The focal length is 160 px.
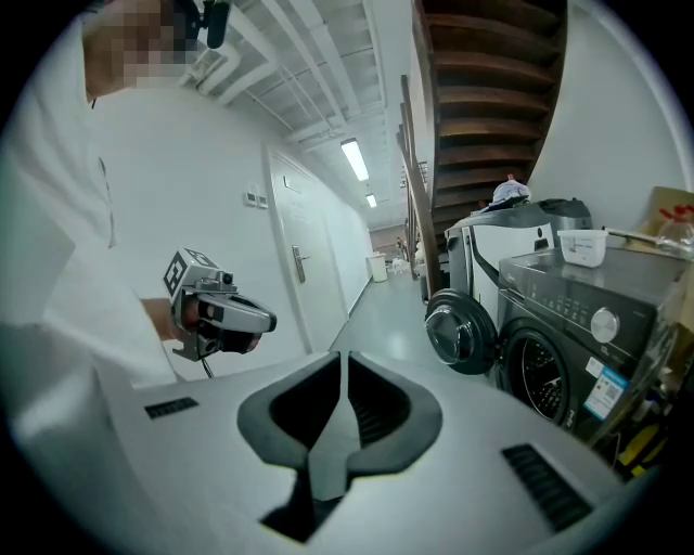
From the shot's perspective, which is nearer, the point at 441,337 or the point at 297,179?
the point at 441,337

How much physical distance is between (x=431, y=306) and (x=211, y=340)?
1012 mm

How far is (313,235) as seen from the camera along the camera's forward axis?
1.836 m

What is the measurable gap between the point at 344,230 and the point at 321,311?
1.815 m

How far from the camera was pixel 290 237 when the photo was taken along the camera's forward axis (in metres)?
1.376

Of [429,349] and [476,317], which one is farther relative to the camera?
[429,349]

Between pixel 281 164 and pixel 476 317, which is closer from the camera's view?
pixel 476 317

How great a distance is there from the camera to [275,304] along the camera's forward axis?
3.534 feet

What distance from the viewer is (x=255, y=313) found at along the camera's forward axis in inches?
6.89

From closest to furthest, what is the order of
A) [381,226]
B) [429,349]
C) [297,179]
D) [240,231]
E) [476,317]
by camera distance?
[476,317] → [240,231] → [429,349] → [297,179] → [381,226]

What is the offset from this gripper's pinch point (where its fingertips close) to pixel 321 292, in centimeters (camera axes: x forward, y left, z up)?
(166.7, 27.3, -16.3)

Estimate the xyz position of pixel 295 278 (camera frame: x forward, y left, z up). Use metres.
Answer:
(1.348, 0.438, -0.046)

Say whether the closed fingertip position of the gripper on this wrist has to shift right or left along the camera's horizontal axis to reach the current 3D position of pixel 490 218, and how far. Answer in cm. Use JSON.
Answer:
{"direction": "right", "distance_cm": 80.4}

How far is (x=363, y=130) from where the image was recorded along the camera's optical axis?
6.118ft

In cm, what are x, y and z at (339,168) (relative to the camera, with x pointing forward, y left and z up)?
(281.1, 13.2, 200.6)

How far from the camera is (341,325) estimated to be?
7.005 ft

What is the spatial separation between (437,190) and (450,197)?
0.264m

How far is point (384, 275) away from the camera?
14.311 ft

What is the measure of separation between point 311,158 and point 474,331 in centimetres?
269.4

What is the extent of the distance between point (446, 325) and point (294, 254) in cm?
125.7

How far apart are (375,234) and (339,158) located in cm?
233.8

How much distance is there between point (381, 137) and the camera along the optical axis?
2041 mm

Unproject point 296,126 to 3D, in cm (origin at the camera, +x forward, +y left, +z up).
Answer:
(138.0, 55.1, 160.9)

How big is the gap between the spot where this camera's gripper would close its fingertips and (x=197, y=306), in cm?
19.9

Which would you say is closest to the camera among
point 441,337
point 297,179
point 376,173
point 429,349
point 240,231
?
point 441,337

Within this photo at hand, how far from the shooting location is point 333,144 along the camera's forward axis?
6.798 ft

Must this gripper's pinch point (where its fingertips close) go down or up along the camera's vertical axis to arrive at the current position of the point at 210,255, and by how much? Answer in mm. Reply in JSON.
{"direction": "up", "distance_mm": 139}
